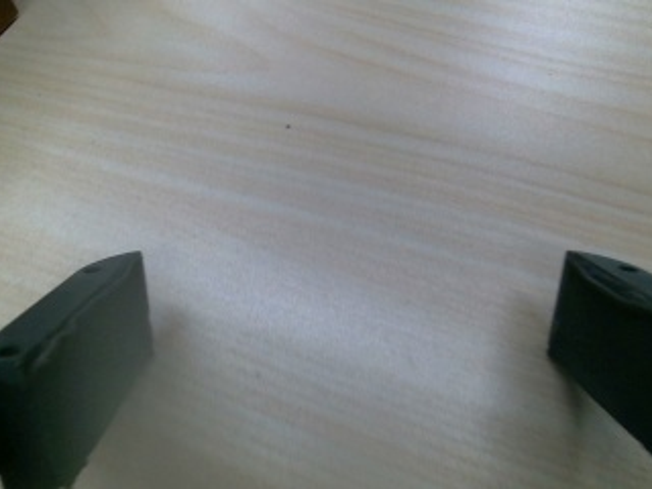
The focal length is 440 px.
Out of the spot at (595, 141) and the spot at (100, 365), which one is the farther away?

spot at (595, 141)

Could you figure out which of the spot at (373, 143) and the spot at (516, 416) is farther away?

spot at (373, 143)

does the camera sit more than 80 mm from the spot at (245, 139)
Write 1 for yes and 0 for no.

1

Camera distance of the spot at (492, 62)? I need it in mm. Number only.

142

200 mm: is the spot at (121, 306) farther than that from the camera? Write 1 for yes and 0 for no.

0

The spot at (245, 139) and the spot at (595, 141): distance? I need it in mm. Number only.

101

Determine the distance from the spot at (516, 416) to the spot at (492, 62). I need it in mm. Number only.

106

